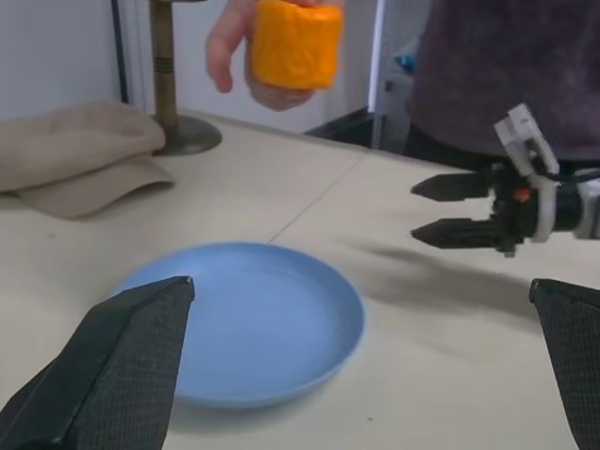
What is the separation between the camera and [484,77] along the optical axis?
76.4 centimetres

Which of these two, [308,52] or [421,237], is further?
[421,237]

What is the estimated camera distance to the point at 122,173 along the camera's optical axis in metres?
0.577

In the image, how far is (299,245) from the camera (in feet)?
1.701

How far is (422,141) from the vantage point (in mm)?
865

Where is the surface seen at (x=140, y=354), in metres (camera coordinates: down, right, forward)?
(0.020, -0.024, 0.076)

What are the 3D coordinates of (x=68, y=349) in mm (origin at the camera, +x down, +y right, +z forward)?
(18, -32, 70)

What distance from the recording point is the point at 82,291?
430 mm

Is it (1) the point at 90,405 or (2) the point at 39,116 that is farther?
(2) the point at 39,116

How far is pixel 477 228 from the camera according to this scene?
1.393 ft

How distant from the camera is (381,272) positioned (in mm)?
477

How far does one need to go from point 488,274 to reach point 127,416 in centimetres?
46.7

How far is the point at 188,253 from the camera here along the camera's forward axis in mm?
451

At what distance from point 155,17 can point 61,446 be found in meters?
0.750

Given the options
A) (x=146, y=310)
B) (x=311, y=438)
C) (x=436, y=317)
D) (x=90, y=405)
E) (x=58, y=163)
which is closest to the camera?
(x=90, y=405)

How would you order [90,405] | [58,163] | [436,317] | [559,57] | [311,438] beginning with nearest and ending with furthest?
[90,405] → [311,438] → [436,317] → [58,163] → [559,57]

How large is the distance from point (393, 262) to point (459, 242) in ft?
0.272

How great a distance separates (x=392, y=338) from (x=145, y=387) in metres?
0.338

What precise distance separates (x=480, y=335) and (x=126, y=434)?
38.0 centimetres

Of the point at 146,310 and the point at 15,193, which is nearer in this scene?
the point at 146,310

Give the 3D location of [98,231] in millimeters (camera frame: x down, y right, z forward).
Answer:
(7, -210, 529)

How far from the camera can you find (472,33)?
2.480 ft

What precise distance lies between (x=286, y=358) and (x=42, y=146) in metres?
0.376
